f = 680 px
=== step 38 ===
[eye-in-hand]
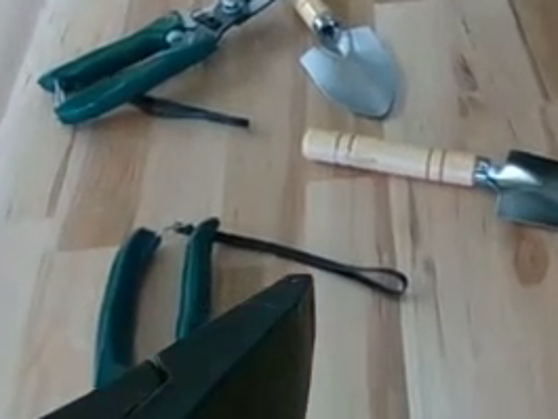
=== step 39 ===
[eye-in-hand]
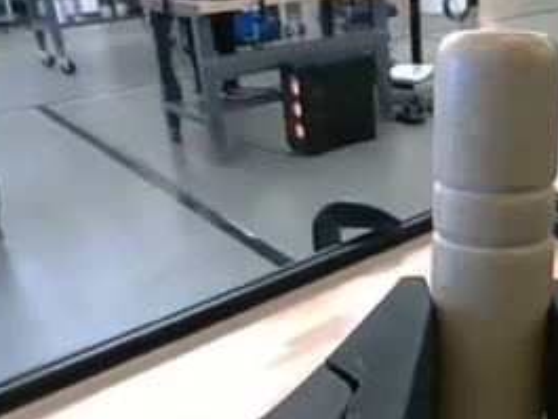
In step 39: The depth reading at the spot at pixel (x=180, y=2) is 356.4 cm.
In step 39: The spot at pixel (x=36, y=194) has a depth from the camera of 364.1 cm.
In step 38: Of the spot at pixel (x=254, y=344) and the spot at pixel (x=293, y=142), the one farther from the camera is the spot at pixel (x=293, y=142).
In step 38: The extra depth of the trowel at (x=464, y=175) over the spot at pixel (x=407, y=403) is 5.4 cm.
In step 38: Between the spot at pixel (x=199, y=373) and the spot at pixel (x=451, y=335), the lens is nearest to the spot at pixel (x=199, y=373).
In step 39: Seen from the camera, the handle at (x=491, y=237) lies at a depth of 8.9 cm.
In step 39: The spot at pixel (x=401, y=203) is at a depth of 311.5 cm.
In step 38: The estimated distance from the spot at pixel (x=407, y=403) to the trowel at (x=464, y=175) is 12.2 cm.
